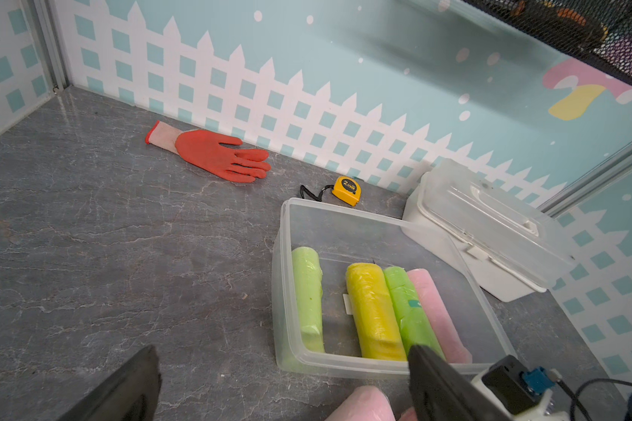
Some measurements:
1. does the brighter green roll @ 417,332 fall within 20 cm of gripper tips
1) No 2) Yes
1
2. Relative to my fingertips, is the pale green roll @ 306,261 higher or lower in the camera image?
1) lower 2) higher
2
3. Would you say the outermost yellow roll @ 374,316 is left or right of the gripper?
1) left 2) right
2
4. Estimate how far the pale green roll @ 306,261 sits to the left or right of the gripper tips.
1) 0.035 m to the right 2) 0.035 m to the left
1
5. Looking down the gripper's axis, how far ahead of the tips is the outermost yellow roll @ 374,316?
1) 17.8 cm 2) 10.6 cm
1
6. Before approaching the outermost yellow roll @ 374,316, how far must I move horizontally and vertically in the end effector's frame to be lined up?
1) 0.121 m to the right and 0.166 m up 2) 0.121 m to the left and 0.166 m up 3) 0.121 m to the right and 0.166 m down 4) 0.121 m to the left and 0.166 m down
3
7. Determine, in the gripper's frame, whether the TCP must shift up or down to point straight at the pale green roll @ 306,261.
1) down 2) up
1
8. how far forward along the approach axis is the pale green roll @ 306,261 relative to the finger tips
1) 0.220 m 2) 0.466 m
1
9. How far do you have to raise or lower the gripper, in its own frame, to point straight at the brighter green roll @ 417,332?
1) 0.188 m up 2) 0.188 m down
2
